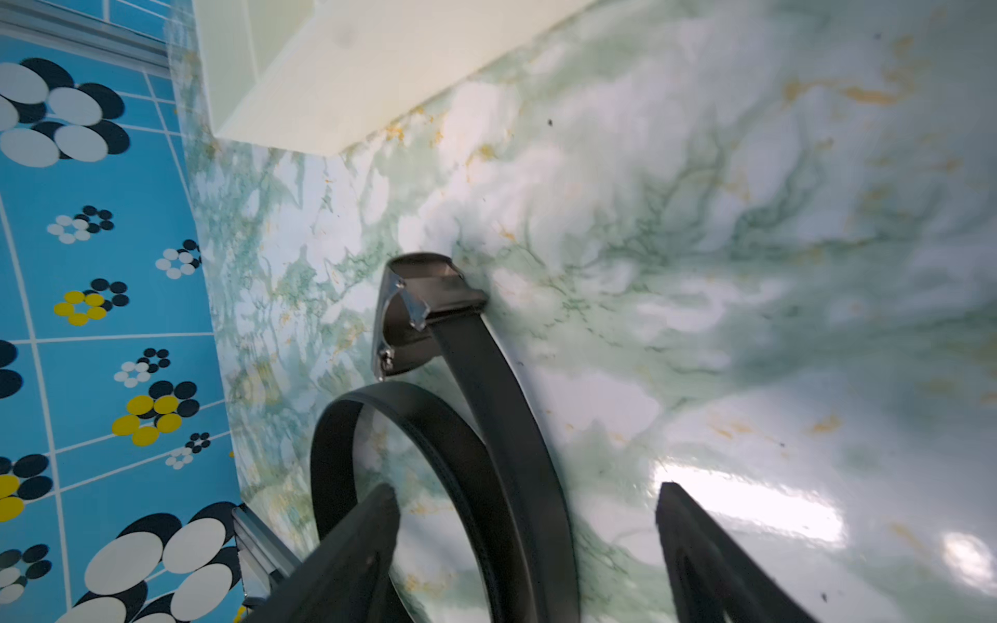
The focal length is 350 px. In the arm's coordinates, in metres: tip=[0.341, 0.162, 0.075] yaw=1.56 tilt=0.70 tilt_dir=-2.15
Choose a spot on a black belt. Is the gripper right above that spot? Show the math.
Black belt: at (501, 410)
Where the gripper would land: (608, 418)
Offset right in the picture ≈ -0.043 m
Offset up in the picture ≈ -0.001 m
Picture right, in the arm's axes = (cos(yaw), sin(yaw)) = (cos(1.56), sin(1.56)) = (0.011, 1.000)
Picture up, in the arm's axes = (-sin(yaw), cos(yaw)) = (-1.000, 0.011)
Move = offset right × picture right + offset up × picture up = -0.043 × (0.011, 1.000) + (-0.001) × (-1.000, 0.011) = (0.001, -0.043) m
Target = tip + move = (0.341, 0.162) + (0.001, -0.043) = (0.342, 0.119) m
Length of the move = √(0.001² + (-0.043)²) = 0.043 m
Lined up (within 0.02 m)? 0.043 ≥ 0.02, so no
